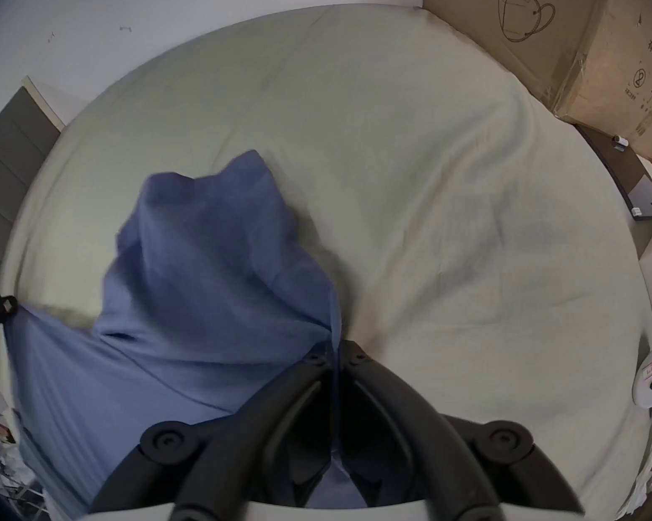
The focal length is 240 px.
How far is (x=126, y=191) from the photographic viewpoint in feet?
0.611

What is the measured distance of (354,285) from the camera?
0.129 meters

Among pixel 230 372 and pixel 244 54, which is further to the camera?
pixel 244 54

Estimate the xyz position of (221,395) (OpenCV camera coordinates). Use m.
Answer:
(-0.062, 0.080, 0.119)

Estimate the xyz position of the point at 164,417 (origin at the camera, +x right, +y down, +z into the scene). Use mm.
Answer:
(-113, 112, 118)

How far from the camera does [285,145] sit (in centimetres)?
17.2

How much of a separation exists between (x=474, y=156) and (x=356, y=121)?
10.1 cm

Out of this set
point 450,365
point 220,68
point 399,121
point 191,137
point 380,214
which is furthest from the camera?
point 220,68

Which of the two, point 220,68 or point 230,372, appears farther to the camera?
point 220,68

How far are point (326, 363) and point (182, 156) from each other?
220 mm

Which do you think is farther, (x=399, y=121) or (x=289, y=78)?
(x=289, y=78)

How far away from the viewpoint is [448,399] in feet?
0.335

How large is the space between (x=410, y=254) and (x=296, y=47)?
1.133 ft

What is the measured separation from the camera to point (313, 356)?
94mm

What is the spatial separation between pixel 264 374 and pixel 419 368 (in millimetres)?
84

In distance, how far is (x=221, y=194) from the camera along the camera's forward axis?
0.161 m

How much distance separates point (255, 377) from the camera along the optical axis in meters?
0.122

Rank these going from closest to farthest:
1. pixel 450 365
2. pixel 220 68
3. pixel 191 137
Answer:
1. pixel 450 365
2. pixel 191 137
3. pixel 220 68

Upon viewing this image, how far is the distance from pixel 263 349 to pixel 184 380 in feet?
0.203

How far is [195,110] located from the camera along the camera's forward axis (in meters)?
0.217

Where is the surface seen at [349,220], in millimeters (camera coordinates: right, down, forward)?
(15, -24, 143)

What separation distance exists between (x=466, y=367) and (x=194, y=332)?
159 mm

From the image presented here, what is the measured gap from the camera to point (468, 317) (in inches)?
4.53
